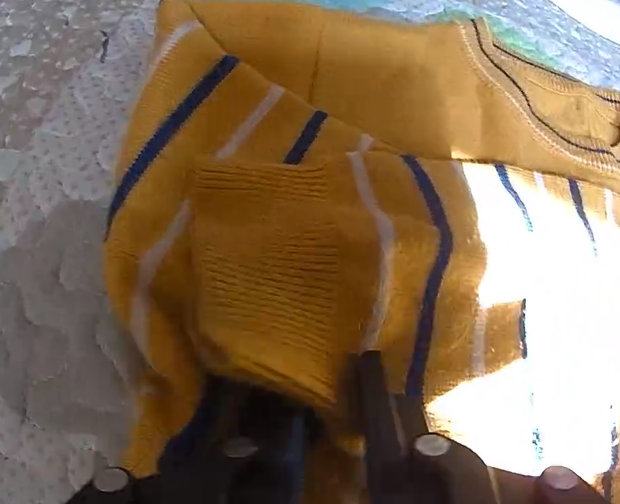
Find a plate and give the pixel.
not visible
How far is the spot at (322, 49) from the spot at (146, 392) in mm? Roughly is fine. Leave out the unit.
148
Is there a yellow striped sweater in view? Answer yes or no.
yes
